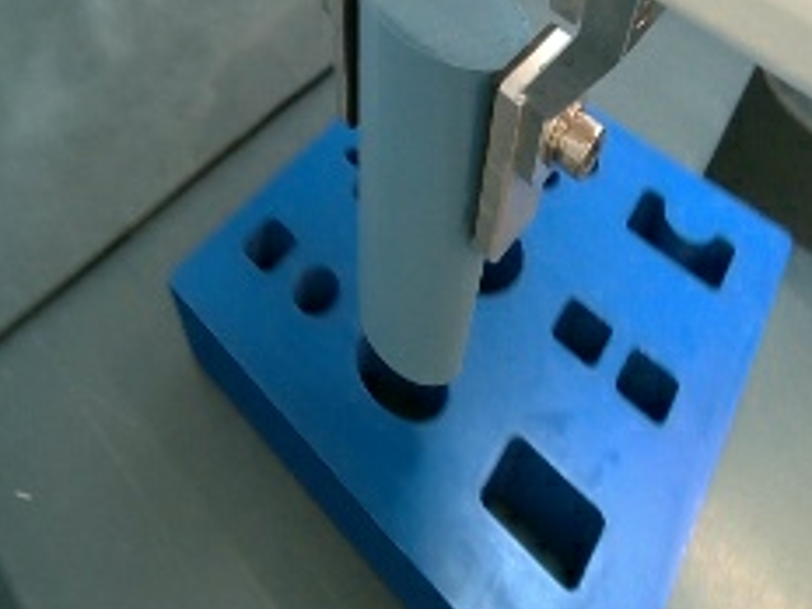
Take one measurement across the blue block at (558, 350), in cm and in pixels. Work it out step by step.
Physical span ~ 24.5 cm
Edges: (346, 530), (736, 200)
Span in the image = sqrt((736 - 346)**2 + (530 - 200)**2) = 511 px
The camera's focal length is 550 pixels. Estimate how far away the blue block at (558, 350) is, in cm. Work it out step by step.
Depth = focal length * physical span / span in the image = 550 * 24.5 / 511 = 26.4 cm
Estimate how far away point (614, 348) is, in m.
0.250
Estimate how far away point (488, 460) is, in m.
0.221
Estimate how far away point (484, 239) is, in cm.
13.7
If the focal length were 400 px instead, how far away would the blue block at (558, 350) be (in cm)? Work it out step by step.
Depth = focal length * physical span / span in the image = 400 * 24.5 / 511 = 19.2 cm
